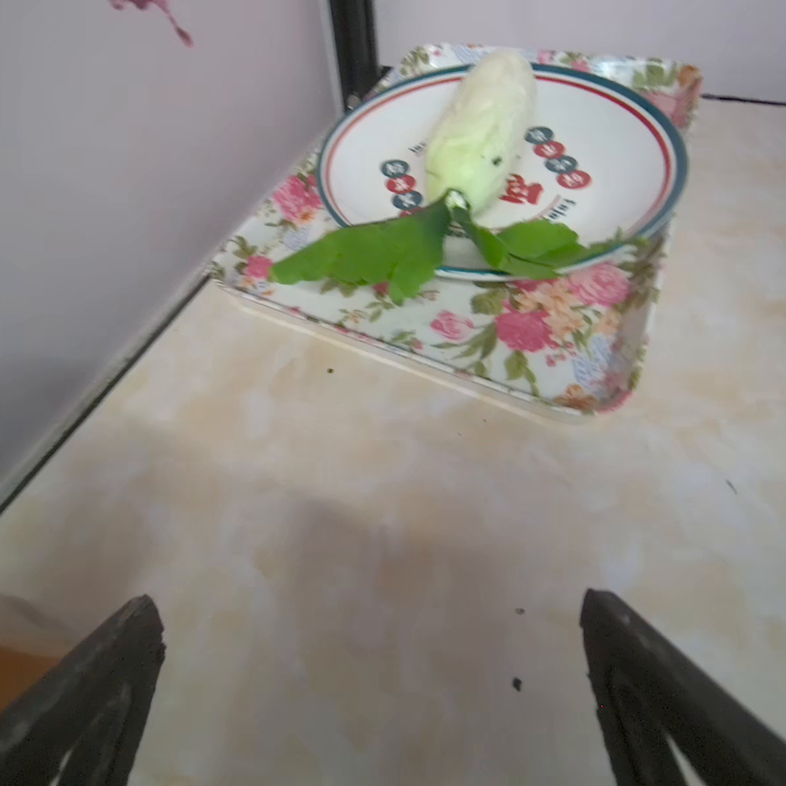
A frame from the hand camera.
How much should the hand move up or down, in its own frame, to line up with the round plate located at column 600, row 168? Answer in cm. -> Up 7.5 centimeters
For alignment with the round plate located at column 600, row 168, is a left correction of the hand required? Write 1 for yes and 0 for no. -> 0
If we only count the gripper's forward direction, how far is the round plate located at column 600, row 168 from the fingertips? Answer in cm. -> 20.9 centimeters
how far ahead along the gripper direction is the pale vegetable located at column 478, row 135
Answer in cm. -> 18.5 centimeters
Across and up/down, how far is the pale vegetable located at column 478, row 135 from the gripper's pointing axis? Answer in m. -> Right 0.058 meters, then up 0.090 meters
